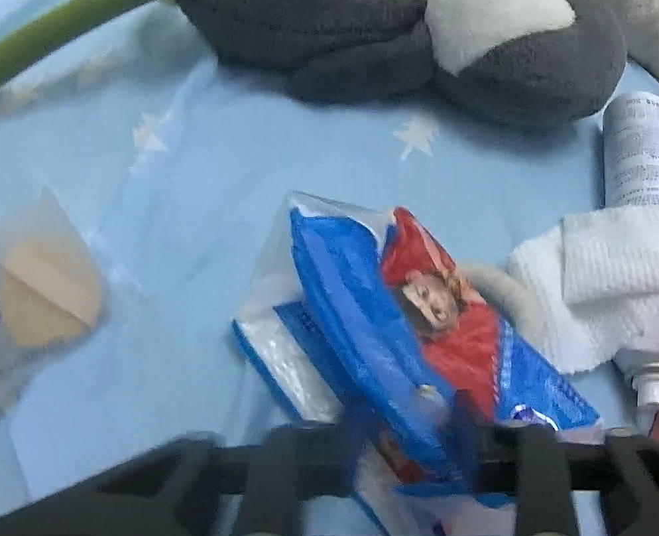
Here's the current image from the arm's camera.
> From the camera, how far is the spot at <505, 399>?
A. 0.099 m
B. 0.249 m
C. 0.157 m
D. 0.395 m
C
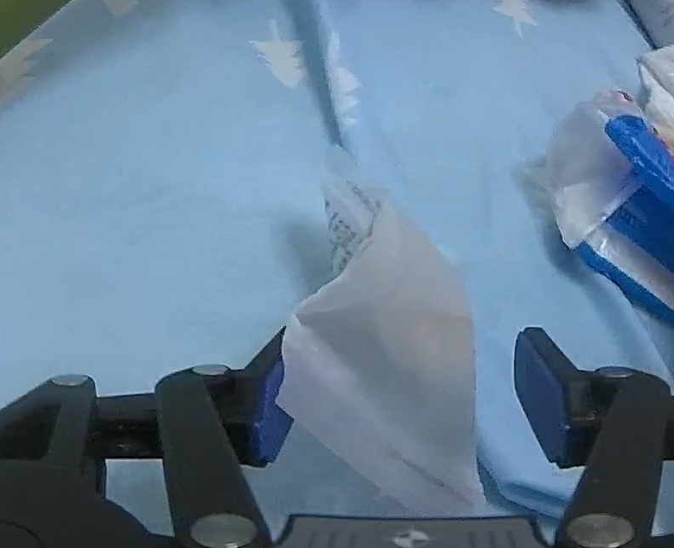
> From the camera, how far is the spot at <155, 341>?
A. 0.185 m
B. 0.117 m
A
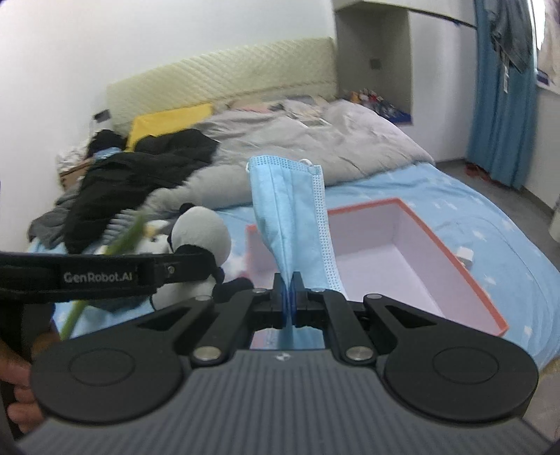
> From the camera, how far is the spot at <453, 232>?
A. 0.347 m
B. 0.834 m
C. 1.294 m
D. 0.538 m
D
